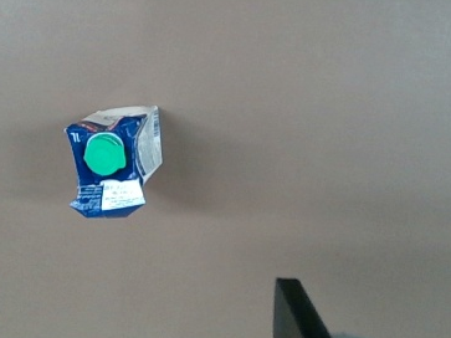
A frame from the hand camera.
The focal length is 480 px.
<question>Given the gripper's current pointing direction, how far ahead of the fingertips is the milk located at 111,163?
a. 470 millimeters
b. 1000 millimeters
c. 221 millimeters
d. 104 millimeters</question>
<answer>c</answer>
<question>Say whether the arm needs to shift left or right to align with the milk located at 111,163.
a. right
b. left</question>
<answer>b</answer>
